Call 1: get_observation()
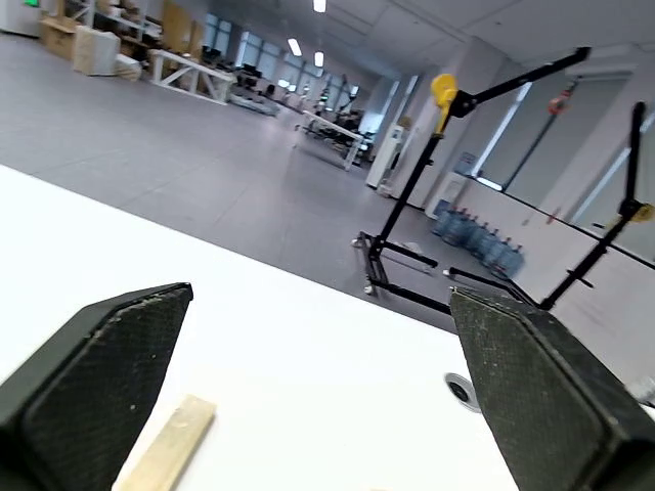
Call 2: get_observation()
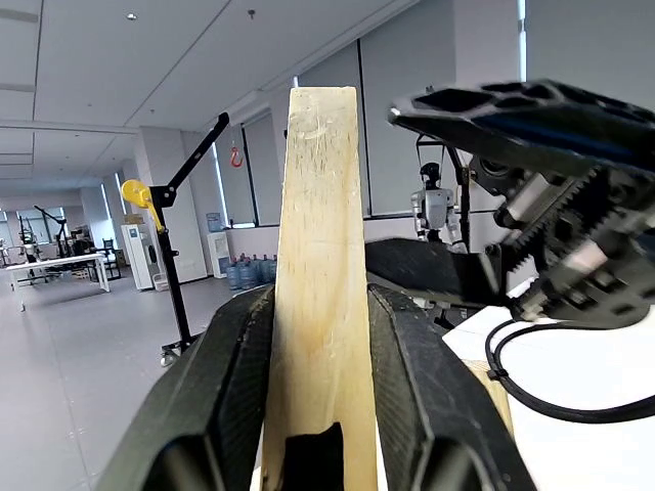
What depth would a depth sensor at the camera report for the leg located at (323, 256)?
9.4 cm.

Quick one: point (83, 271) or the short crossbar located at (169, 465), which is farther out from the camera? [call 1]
Point (83, 271).

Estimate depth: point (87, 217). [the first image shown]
38.6 cm.

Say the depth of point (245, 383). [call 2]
6.2 cm.

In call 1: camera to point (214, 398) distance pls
25.4 cm.

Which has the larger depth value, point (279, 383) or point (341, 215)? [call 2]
Point (341, 215).

